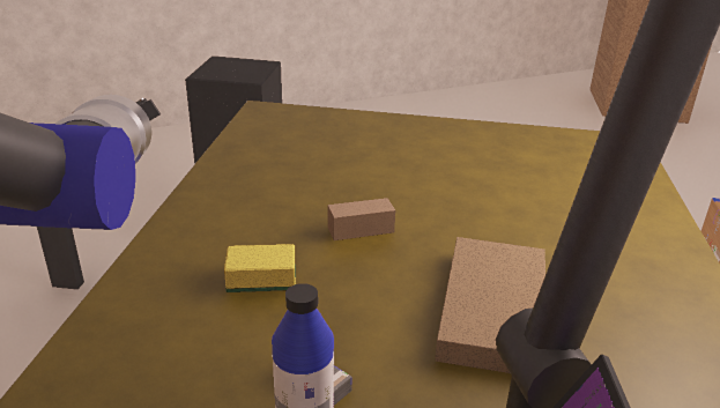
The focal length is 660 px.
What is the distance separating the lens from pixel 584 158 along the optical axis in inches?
52.43

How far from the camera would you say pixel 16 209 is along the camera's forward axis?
16.88 inches

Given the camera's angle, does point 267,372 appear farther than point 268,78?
No

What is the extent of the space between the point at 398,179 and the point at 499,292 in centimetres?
40.8

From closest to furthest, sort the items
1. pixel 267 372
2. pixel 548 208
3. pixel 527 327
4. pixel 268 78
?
pixel 527 327 → pixel 267 372 → pixel 548 208 → pixel 268 78

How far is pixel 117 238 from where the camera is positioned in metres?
2.440

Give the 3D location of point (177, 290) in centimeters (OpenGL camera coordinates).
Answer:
(-24.8, -11.8, -92.1)

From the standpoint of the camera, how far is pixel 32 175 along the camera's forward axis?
1.295ft

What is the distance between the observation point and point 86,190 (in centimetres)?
41.9

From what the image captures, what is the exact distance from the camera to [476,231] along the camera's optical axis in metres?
1.074

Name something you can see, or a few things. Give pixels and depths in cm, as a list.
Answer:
- sponge [259, 268]: 90.5 cm
- box [361, 219]: 103.3 cm
- bottle [303, 373]: 63.0 cm

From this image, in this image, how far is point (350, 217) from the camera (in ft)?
3.369

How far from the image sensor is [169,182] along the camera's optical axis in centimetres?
282.8

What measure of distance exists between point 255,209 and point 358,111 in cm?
48.7

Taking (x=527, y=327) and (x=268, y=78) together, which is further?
(x=268, y=78)

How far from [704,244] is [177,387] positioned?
2.747 ft

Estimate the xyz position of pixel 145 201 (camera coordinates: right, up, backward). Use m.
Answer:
(-0.845, 0.008, -2.679)

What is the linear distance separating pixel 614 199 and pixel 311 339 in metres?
0.300
